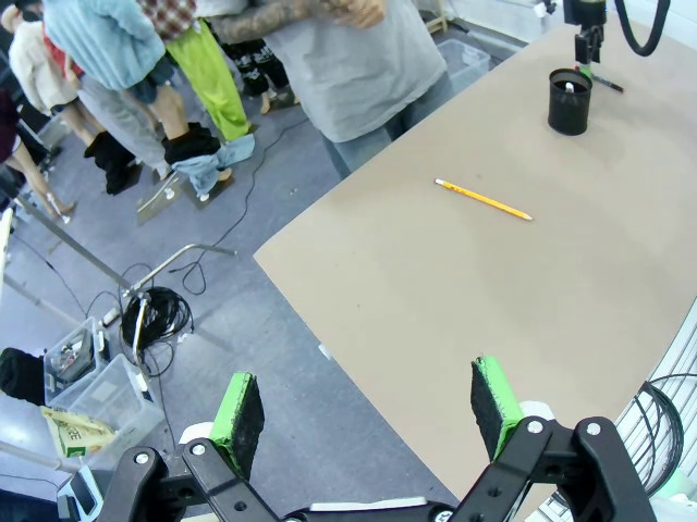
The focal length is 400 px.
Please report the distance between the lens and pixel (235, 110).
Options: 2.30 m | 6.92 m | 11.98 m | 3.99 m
2.30 m
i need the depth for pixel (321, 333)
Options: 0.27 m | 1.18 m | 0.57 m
0.57 m
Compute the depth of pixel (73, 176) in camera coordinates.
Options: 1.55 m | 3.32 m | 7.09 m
3.32 m
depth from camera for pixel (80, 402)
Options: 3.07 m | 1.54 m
1.54 m
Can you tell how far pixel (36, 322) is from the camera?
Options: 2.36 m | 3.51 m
2.36 m
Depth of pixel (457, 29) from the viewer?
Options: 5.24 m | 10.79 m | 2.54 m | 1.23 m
2.54 m
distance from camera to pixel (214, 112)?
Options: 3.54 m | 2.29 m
2.29 m
